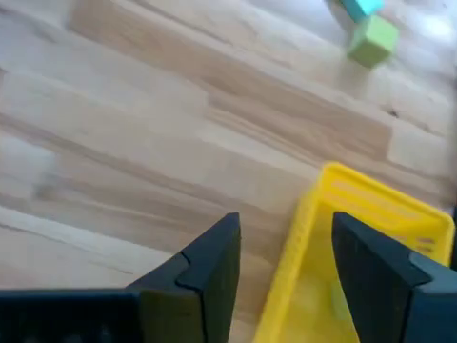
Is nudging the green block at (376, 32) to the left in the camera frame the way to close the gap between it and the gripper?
yes
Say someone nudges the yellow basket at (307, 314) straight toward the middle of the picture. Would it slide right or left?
left
